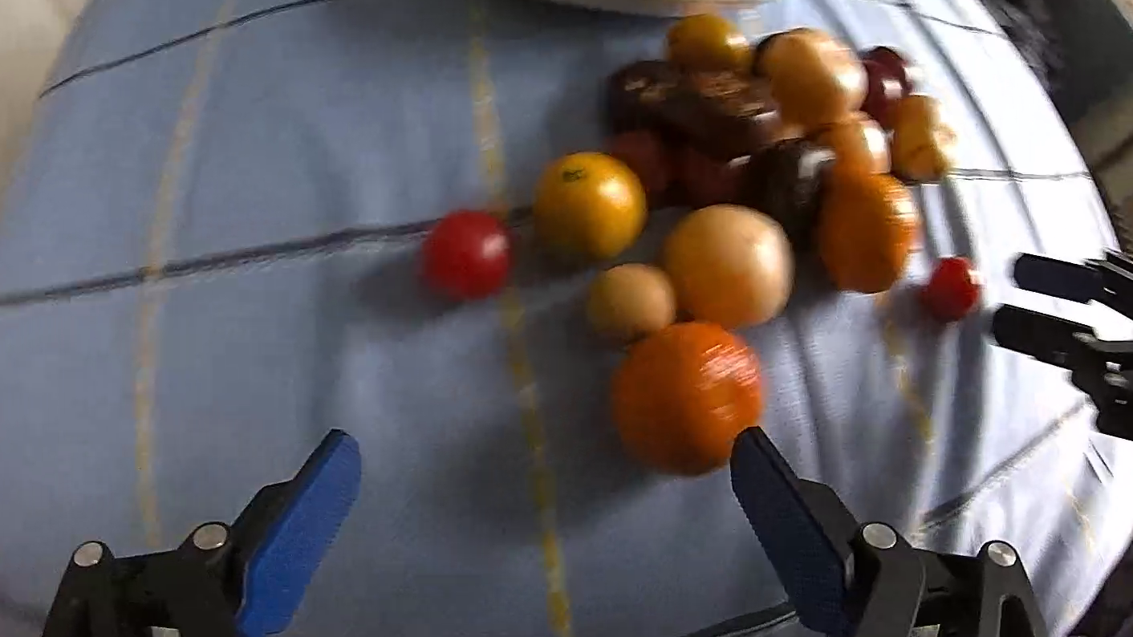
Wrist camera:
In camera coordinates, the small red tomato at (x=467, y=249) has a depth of 14.7 cm.
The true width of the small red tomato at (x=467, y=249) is 2.7 cm.
